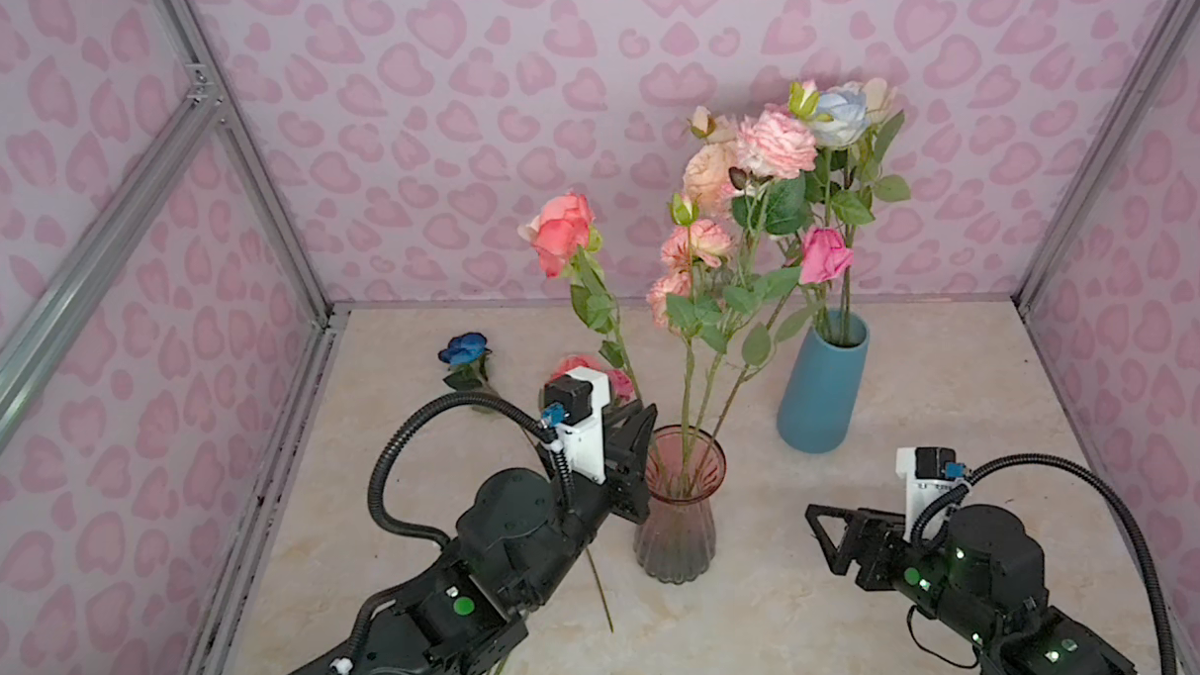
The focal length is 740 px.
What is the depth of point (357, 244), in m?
1.178
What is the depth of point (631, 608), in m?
0.907
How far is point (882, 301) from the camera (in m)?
1.254
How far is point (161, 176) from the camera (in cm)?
82.3
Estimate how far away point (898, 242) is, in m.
1.183
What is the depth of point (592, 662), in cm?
86.8
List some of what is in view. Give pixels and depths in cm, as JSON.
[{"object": "teal ceramic vase", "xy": [815, 417], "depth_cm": 103.9}, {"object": "aluminium frame diagonal strut", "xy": [121, 216], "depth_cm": 77.2}]
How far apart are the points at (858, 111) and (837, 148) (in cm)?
4.1
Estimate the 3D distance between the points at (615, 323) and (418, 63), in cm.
48.7
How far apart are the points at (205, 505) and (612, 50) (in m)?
0.791
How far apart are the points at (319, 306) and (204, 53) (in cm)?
43.9
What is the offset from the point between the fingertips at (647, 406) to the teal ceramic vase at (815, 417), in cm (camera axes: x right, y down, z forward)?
24.1, 3.4, 34.3
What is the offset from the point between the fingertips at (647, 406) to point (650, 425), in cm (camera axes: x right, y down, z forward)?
0.3, 1.7, -1.2
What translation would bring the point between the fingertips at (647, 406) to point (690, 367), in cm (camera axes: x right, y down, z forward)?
4.5, -3.6, 7.5
